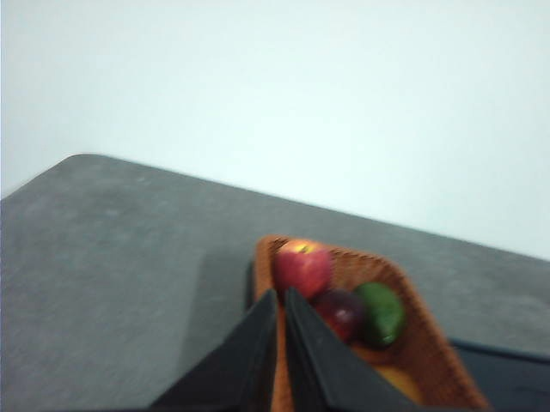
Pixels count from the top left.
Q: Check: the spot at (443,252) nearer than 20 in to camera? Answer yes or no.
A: no
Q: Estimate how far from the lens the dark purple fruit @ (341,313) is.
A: 15.1 in
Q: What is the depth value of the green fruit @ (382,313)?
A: 16.2 in
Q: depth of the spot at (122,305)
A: 15.6 in
